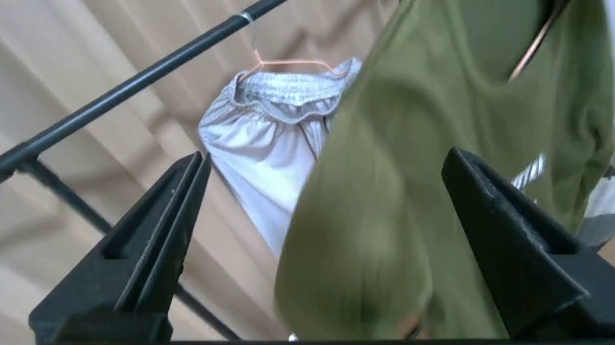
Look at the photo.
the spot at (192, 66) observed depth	0.675 metres
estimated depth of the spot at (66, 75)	0.585 metres
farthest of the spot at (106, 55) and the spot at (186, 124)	the spot at (186, 124)
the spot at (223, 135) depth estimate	0.677 metres
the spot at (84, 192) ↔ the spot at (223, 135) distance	0.295 metres
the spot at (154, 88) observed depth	0.614 metres
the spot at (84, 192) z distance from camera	0.632 metres
